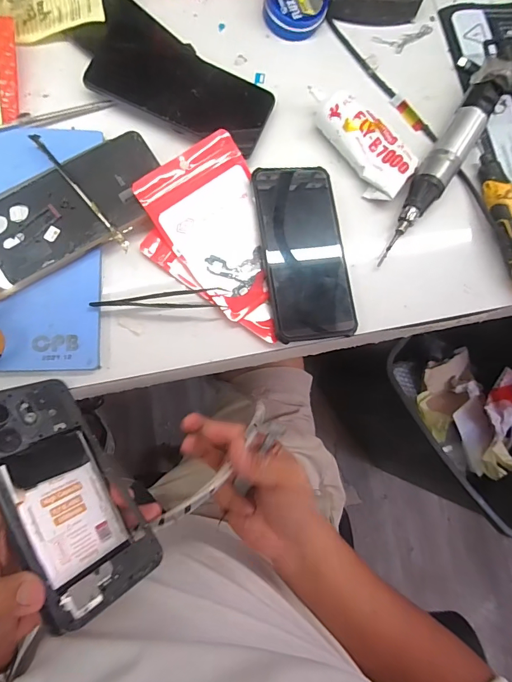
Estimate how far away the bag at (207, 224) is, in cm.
35.6
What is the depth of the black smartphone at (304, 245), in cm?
36.1
